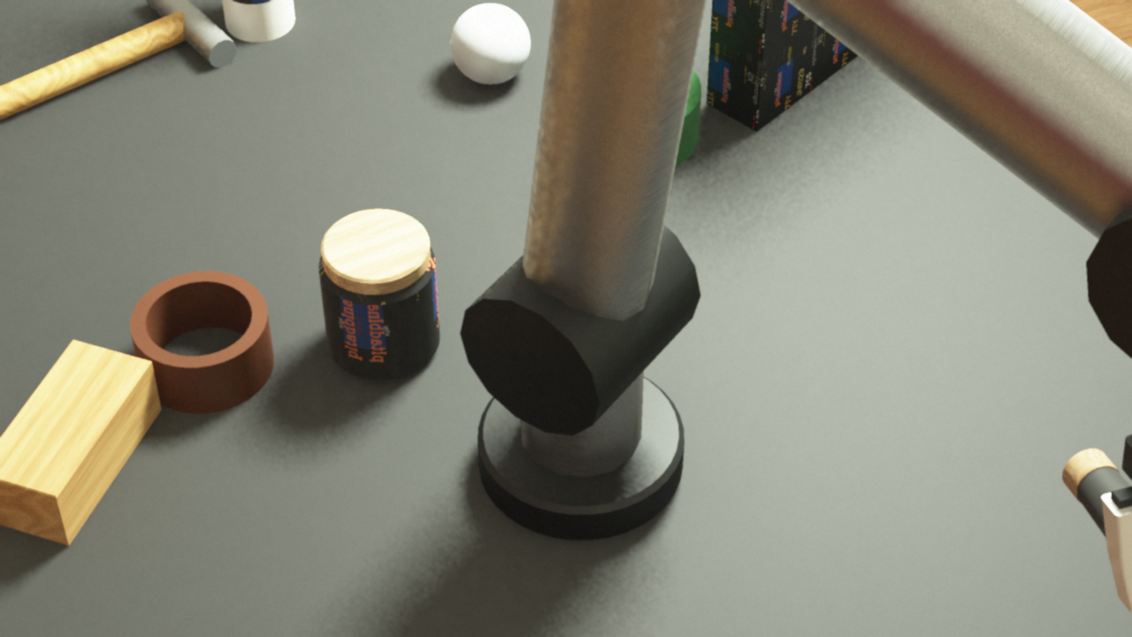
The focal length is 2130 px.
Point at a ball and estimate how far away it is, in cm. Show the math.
Position in the image: (490, 43)
Edges: (450, 43), (530, 43)
Apparent size = 530 - 450 = 80 px
True size: about 6.6 cm
Depth = focal length * true size / apparent size = 2130 * 6.6 / 80 = 175.7 cm
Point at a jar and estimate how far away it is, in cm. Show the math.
Position in the image: (379, 295)
Edges: (373, 209), (384, 379)
Apparent size = sqrt((384 - 373)^2 + (379 - 209)^2) = 170 px
True size: about 12.3 cm
Depth = focal length * true size / apparent size = 2130 * 12.3 / 170 = 154.1 cm
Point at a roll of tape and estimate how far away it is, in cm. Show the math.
Position in the image: (200, 310)
Edges: (191, 273), (214, 412)
Apparent size = sqrt((214 - 191)^2 + (412 - 273)^2) = 141 px
True size: about 10.8 cm
Depth = focal length * true size / apparent size = 2130 * 10.8 / 141 = 163.1 cm
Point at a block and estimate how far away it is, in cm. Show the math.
Position in the image: (73, 440)
Edges: (10, 527), (127, 355)
Apparent size = sqrt((127 - 10)^2 + (527 - 355)^2) = 208 px
True size: about 14.4 cm
Depth = focal length * true size / apparent size = 2130 * 14.4 / 208 = 147.5 cm
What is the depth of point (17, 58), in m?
1.817
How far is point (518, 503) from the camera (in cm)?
143.3
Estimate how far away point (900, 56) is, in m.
1.053
